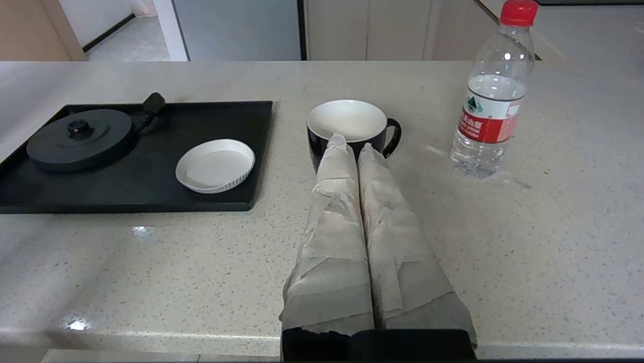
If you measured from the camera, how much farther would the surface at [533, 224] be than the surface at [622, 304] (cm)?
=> About 6.9 cm.
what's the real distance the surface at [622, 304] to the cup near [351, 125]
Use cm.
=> About 32.1 cm.
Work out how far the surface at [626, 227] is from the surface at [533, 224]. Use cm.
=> About 10.4 cm.
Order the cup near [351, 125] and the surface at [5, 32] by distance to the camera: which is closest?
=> The cup near [351, 125].
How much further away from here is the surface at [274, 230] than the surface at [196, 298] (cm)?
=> About 5.7 cm.
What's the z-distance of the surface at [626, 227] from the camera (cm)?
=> About 38.9 cm.
